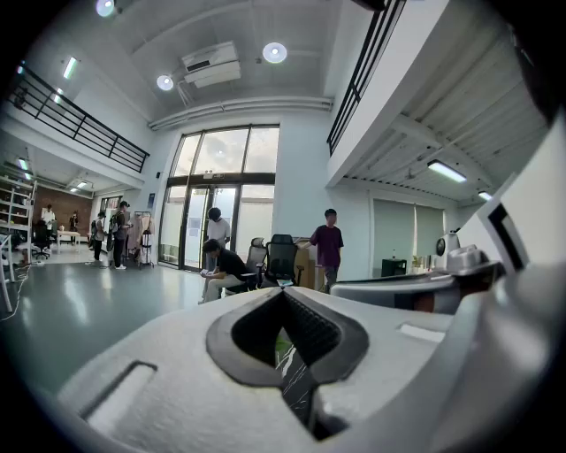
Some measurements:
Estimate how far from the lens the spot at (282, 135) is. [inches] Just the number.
125.9
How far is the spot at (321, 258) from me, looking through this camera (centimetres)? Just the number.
222.0
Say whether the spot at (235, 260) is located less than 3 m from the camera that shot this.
Yes.
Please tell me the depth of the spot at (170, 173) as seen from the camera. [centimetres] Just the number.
346.1
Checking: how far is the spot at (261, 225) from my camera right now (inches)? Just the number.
129.2
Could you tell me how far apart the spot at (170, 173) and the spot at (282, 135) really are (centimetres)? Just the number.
376.5
